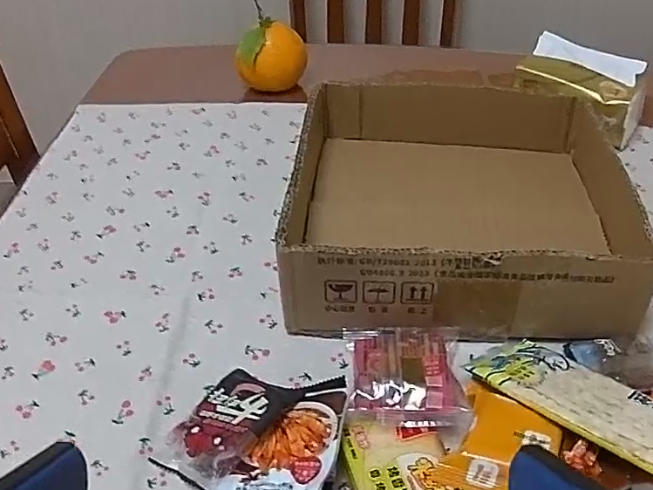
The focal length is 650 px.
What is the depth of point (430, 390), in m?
0.366
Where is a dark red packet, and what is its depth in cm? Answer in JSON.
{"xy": [241, 404], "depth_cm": 38.4}
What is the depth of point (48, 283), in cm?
49.6
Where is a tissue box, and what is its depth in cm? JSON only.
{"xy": [619, 105], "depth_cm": 58.4}
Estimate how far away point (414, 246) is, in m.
0.492
